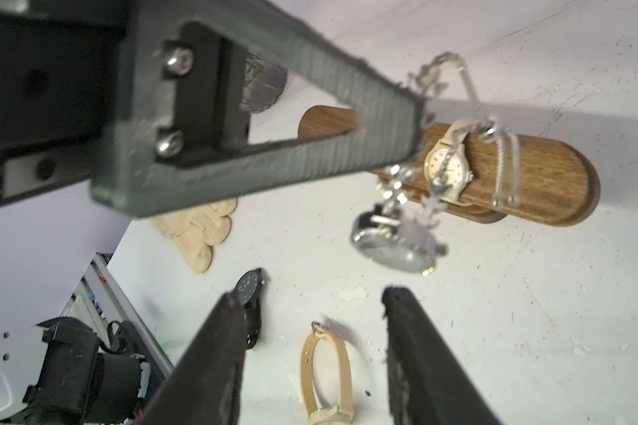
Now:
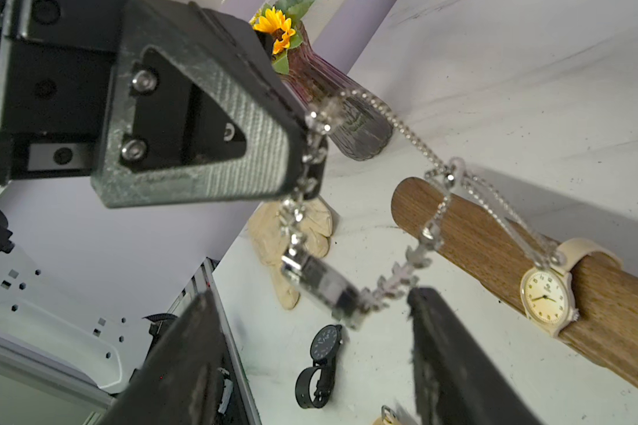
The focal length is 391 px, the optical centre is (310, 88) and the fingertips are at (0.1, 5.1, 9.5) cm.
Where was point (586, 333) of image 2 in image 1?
[479, 189]
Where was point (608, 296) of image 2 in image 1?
[492, 154]
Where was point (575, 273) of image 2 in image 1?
[466, 143]
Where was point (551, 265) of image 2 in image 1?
[447, 143]
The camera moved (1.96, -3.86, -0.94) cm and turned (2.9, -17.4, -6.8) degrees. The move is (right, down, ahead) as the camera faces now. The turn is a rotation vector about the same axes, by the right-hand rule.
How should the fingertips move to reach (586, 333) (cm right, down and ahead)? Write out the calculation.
In image 1: (479, 189)
Lens distortion: small, but non-square pixels can throw off triangulation
Depth by eye ≈ 22.6 cm
Right of the camera ≈ 16.0 cm
Down from the camera ≈ 13.3 cm
From the fingertips = (right, down, depth) - fingertips = (16.0, 13.3, 22.6) - (0.1, 5.1, 9.5) = (15.9, 8.2, 13.1) cm
Would the fingertips close on that exact spot? no
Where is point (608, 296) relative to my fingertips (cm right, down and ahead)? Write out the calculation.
In image 1: (492, 154)
Lens distortion: small, but non-square pixels can throw off triangulation
Depth by eye ≈ 22.4 cm
Right of the camera ≈ 17.1 cm
Down from the camera ≈ 11.2 cm
From the fingertips = (right, down, depth) - fingertips = (17.1, 11.2, 22.4) - (0.1, 5.1, 9.5) = (17.0, 6.1, 12.9) cm
Would the fingertips close on that exact spot? no
